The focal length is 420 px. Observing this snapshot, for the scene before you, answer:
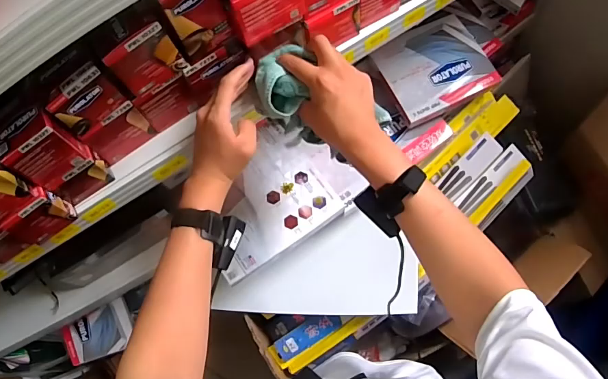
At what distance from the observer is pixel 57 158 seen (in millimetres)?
416

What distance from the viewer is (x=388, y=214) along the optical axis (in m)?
0.480

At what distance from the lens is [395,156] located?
47.4 cm

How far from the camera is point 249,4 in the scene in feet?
1.358

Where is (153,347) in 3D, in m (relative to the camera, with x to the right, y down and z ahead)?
(-0.141, 0.160, 0.375)

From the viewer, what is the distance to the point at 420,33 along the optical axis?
2.854ft

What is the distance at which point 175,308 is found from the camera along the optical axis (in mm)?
411

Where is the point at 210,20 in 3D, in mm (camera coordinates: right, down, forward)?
(-106, -201, 462)

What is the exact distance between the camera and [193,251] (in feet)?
1.472

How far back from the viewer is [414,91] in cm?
81.9

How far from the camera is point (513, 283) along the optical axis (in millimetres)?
388
